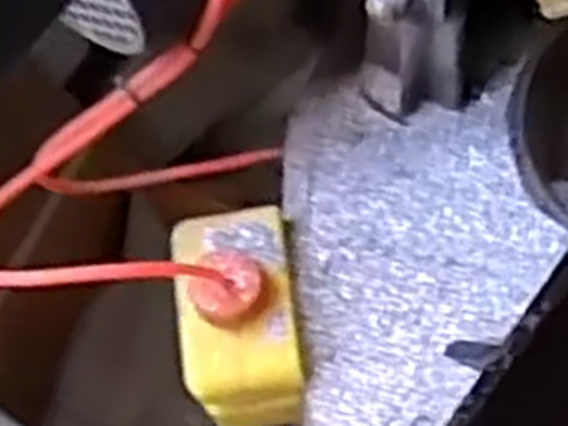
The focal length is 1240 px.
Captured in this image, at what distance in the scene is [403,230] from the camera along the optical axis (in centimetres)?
66.7

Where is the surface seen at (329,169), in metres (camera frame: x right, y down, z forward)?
(0.026, -0.024, 0.694)

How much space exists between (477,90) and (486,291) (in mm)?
119

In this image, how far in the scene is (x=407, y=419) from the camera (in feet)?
2.04

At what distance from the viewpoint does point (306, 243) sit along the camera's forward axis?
676 mm

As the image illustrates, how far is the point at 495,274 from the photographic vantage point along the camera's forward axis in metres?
0.64

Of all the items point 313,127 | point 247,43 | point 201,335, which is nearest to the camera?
point 201,335

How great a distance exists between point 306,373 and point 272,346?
0.03m

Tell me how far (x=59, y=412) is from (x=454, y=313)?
26.64 inches

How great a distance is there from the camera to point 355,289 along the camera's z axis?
66.1 cm

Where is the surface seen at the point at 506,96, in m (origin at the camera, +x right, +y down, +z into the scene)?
(0.120, -0.063, 0.664)

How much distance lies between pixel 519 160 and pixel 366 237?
9.3 centimetres

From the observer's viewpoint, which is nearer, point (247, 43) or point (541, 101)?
point (541, 101)

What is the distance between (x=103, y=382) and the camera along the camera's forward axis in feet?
4.02

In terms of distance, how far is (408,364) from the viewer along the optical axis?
0.64m

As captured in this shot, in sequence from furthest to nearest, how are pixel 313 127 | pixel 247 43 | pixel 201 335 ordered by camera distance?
pixel 247 43 → pixel 313 127 → pixel 201 335

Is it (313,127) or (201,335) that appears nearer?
(201,335)

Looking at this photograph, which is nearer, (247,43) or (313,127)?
(313,127)

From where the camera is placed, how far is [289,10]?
135.6 cm

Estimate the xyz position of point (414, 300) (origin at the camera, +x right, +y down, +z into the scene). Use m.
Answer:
(0.069, 0.046, 0.650)

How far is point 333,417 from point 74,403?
0.63 metres

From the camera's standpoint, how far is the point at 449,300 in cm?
64.1

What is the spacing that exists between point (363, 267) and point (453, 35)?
0.450 feet
